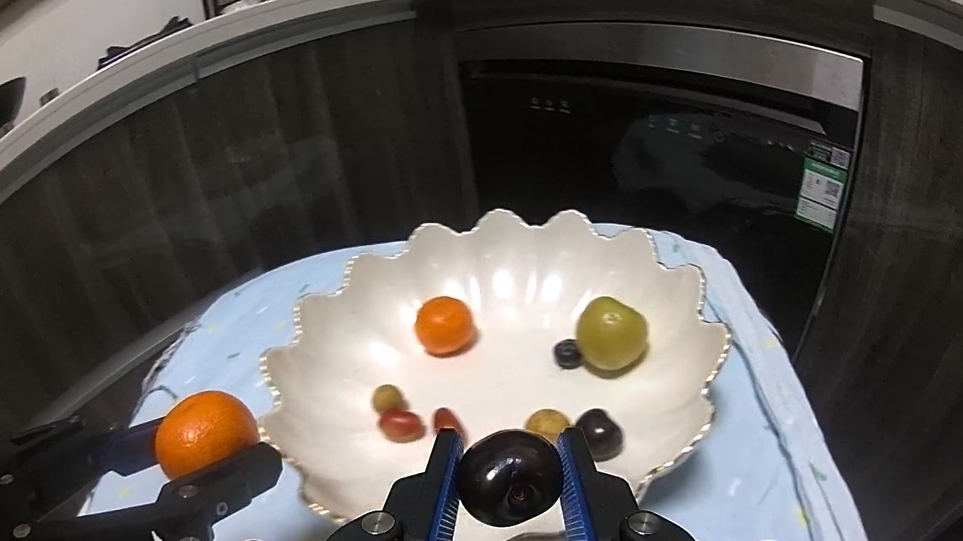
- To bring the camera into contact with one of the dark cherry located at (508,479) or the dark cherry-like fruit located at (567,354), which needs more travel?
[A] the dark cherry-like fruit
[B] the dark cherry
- [A] the dark cherry-like fruit
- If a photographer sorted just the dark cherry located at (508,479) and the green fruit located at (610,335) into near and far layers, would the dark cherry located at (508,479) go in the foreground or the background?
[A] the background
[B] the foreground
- [B] the foreground
